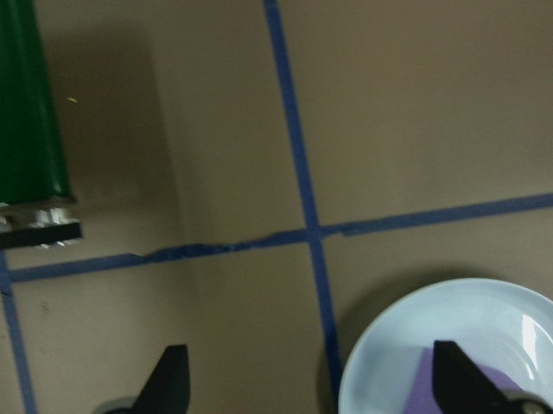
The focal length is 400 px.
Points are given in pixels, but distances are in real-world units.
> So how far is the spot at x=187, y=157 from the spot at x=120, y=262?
Around 95 millimetres.
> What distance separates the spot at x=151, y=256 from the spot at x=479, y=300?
~245 millimetres
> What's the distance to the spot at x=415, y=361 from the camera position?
Depth: 300 millimetres.
